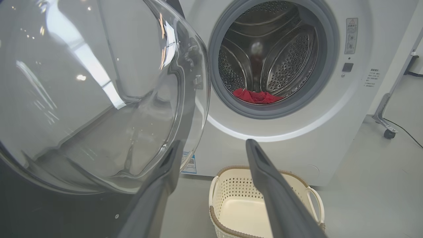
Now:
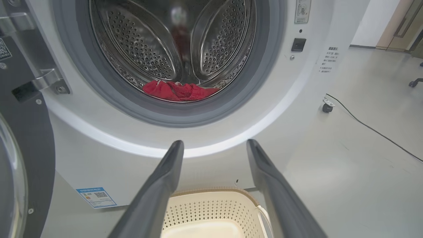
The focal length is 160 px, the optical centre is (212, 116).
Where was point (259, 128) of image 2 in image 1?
[313, 126]
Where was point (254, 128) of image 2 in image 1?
[310, 126]
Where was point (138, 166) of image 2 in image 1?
[223, 141]
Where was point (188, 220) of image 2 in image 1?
[246, 195]
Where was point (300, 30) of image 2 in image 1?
[349, 58]
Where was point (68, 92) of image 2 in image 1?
[201, 86]
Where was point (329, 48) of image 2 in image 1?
[371, 69]
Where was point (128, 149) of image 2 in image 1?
[220, 127]
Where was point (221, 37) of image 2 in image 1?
[287, 63]
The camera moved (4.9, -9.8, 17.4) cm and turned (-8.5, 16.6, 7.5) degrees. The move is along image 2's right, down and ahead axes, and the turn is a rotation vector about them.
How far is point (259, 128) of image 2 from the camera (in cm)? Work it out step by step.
Match in image 1: (313, 126)
Lens distortion: small
Without the rotation = (313, 126) rotated by (8.5, -16.6, -7.5) degrees = (256, 93)
Shift in y = 93 - 128 = -35 px
Pixels from centre = 93 - 116 = -23 px
Depth = (focal length · move down - pixels from centre · move ahead) / shift = (160 · (-9.8) - (-23) · 17.4) / (-35) = (-1568 - (-400.2)) / (-35) = -1167.8 / (-35) = 33.4 cm
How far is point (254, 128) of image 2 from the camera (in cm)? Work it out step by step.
Match in image 1: (310, 126)
Lens distortion: small
Without the rotation = (310, 126) rotated by (8.5, -16.6, -7.5) degrees = (254, 94)
Shift in y = 94 - 128 = -34 px
Pixels from centre = 94 - 116 = -22 px
Depth = (focal length · move down - pixels from centre · move ahead) / shift = (160 · (-9.8) - (-22) · 17.4) / (-34) = (-1568 - (-382.8)) / (-34) = -1185.2 / (-34) = 34.9 cm
